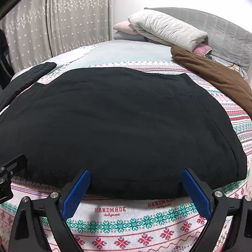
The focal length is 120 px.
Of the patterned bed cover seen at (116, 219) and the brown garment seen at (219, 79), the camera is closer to the patterned bed cover.
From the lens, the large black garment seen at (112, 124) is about 6.4 in away.
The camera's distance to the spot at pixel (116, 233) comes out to 3.9 in.
